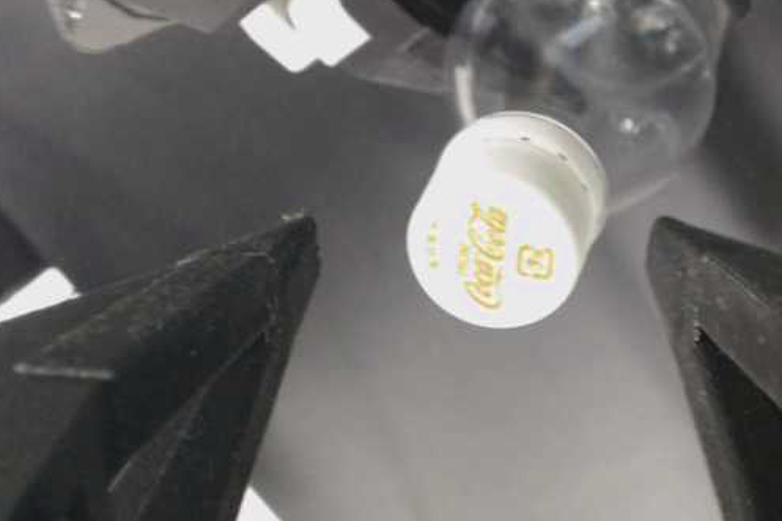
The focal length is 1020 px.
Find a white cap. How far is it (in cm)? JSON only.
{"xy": [505, 221], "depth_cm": 17.4}
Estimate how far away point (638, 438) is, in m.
0.443
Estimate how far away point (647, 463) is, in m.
0.447
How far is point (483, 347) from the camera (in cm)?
44.3
